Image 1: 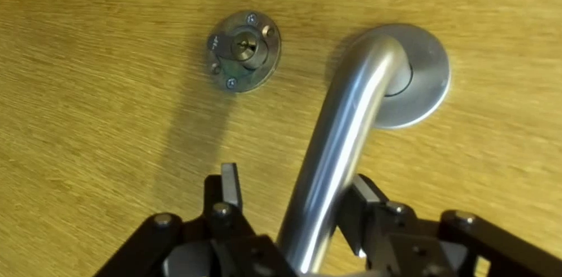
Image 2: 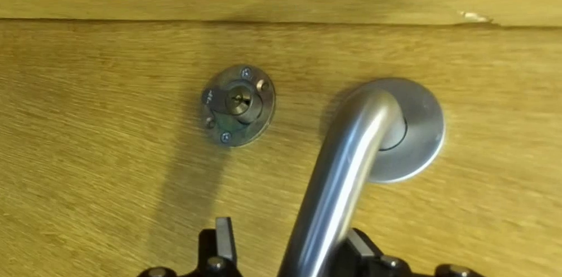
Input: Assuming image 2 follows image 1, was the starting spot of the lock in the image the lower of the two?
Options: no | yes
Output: no
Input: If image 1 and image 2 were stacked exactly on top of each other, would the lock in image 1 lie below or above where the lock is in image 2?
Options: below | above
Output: above
